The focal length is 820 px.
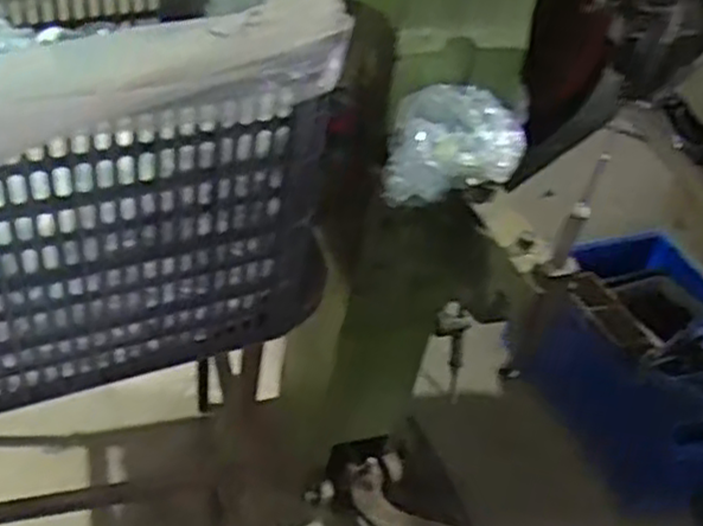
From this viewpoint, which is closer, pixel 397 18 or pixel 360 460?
pixel 397 18

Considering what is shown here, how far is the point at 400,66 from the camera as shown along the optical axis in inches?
35.63

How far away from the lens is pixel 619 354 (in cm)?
175.2

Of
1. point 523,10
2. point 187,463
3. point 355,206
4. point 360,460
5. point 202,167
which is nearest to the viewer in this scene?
point 202,167

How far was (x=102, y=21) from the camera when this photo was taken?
1.053 meters

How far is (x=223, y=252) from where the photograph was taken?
880 millimetres

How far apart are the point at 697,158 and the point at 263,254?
2.010m

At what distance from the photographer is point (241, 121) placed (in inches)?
29.92

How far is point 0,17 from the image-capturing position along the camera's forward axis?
0.961 meters

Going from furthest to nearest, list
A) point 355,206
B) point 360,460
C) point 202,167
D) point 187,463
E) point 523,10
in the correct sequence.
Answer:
point 187,463, point 360,460, point 355,206, point 523,10, point 202,167

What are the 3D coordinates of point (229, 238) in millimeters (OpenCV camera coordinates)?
(-133, -25, 869)

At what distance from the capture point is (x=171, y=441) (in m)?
1.763

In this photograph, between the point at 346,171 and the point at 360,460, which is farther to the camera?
the point at 360,460

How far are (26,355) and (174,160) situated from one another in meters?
0.284

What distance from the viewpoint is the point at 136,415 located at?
1736mm

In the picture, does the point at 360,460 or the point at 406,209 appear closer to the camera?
the point at 406,209

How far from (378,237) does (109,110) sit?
456 millimetres

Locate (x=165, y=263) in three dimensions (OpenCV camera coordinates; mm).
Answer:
(-197, 1, 846)

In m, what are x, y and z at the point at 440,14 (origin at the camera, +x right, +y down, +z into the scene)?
(0.092, -0.264, 0.908)

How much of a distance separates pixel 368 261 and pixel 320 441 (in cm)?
69.5

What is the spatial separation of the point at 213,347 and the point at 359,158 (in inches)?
11.52

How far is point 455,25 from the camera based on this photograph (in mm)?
945

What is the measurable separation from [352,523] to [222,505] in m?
0.272
